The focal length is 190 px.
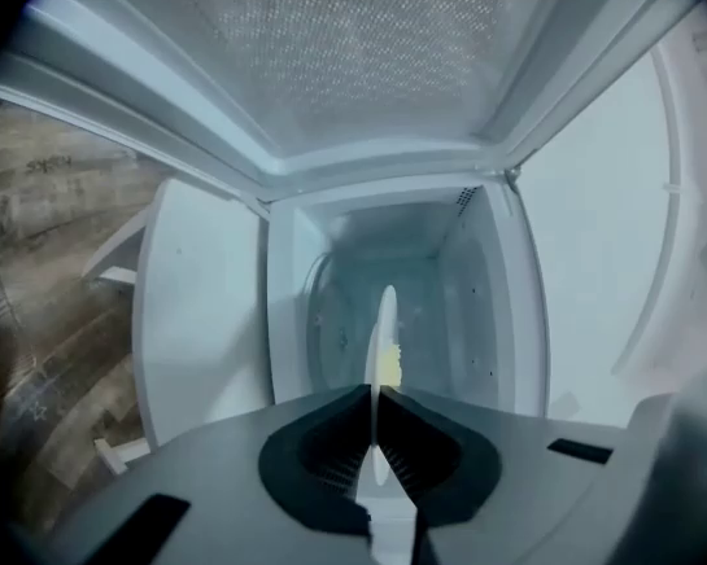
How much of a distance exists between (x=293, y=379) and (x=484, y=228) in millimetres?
216

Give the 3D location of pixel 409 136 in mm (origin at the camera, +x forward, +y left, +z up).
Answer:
(102, -33, 90)

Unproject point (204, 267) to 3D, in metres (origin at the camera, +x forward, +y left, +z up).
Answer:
(0.120, 0.104, 0.011)

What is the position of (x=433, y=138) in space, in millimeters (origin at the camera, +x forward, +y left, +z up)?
(101, -48, 91)

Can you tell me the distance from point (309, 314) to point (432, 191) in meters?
0.16

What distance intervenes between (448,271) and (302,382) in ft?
0.91

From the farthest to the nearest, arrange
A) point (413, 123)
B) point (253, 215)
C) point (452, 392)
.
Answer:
point (452, 392) → point (253, 215) → point (413, 123)

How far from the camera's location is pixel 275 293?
16.7 cm

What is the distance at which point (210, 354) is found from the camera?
11.5cm

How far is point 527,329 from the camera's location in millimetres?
113

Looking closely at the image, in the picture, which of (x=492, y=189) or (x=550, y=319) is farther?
(x=492, y=189)

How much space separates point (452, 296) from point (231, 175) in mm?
327

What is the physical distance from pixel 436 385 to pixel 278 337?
0.32 m

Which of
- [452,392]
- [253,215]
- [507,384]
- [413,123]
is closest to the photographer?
[413,123]

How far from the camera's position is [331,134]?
0.10m

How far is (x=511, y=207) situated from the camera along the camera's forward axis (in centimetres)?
12.6

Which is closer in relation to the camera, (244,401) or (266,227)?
(244,401)

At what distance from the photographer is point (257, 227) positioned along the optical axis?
17.8 cm

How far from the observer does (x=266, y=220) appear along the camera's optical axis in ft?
0.62

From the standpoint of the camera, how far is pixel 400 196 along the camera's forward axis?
0.533ft

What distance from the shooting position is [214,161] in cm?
9.6

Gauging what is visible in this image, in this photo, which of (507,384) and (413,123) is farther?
(507,384)

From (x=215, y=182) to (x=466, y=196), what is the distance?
0.675 feet
